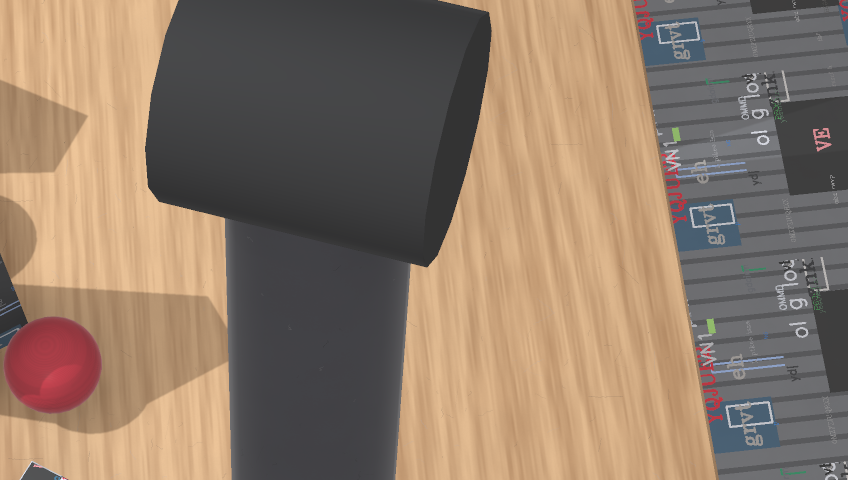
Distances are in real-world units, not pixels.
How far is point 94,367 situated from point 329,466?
1.298 feet

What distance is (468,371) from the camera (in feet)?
4.524

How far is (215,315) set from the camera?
1.397 m

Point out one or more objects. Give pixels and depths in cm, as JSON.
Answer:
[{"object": "ball", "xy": [52, 365], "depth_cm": 132.5}]

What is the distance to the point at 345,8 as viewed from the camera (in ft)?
2.708

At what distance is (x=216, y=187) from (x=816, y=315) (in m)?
1.538

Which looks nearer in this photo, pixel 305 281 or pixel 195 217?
pixel 305 281

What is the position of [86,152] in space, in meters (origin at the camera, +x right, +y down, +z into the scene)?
(-0.211, -0.055, 1.449)

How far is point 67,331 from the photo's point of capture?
1.337 metres

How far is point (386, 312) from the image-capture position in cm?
91.3

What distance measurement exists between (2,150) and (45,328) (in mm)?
163

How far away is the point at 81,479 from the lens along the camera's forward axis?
1.351m

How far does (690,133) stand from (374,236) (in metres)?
1.592

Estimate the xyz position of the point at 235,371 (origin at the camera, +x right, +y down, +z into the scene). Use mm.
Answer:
(-78, 54, 960)

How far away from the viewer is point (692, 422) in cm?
136.2

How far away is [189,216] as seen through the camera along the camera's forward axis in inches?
56.21

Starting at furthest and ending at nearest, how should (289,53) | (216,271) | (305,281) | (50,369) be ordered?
(216,271), (50,369), (305,281), (289,53)

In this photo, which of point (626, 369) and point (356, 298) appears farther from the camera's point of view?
point (626, 369)
